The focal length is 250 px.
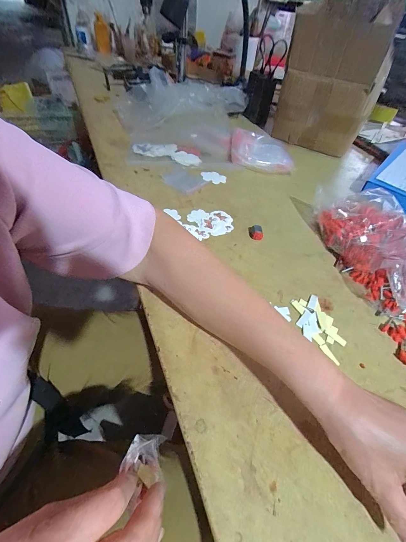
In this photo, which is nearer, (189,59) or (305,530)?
(305,530)

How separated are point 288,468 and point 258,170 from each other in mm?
605

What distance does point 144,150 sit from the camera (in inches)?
24.78

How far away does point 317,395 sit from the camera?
20.8cm

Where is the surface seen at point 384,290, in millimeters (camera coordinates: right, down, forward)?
(285, 30, 395)

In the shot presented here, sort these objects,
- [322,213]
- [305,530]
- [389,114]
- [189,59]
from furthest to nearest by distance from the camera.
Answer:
1. [189,59]
2. [389,114]
3. [322,213]
4. [305,530]

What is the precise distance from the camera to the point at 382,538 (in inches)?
8.42

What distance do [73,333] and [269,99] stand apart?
3.258ft

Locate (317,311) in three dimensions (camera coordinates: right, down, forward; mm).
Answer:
(164, 59, 361)

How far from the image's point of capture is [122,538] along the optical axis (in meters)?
0.16

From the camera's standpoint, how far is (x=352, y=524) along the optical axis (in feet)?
0.71

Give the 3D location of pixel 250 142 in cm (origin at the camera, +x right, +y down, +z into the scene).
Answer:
(12.8, -34.2, 67.2)

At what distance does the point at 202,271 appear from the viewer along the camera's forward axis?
0.25 meters

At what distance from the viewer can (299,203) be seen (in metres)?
0.56

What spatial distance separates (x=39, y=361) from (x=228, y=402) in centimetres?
29.7

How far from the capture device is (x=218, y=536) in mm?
207

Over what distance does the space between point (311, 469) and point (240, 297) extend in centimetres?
17.6

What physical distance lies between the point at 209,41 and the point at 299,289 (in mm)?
1677

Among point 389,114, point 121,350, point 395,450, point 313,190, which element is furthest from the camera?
point 389,114

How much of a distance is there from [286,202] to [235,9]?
108.9cm

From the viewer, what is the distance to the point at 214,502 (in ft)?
0.72

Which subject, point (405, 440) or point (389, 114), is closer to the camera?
point (405, 440)
